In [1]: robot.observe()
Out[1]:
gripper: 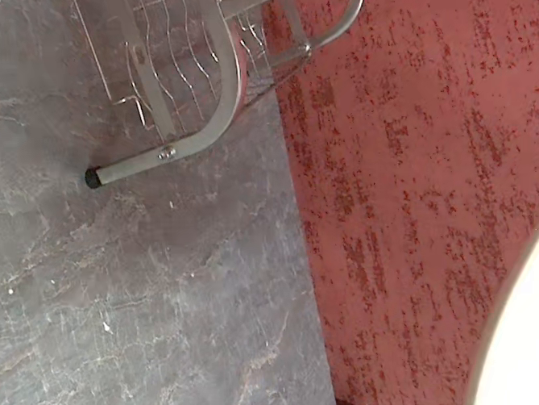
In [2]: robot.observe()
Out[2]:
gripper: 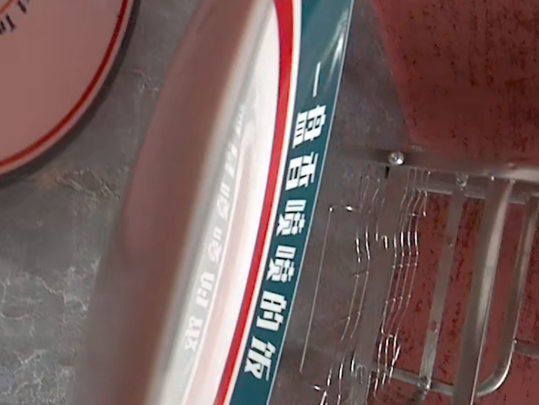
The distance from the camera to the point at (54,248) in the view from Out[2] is twenty-six centimetres.
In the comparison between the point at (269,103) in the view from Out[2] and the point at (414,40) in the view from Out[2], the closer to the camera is the point at (269,103) in the view from Out[2].
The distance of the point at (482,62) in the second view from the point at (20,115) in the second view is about sixty-five centimetres.
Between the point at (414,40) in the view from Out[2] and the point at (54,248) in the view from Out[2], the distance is fifty-eight centimetres.
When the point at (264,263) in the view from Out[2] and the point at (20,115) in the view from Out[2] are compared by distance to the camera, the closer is the point at (20,115) in the view from Out[2].
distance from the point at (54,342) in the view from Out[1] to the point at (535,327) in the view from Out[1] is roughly twenty-six centimetres
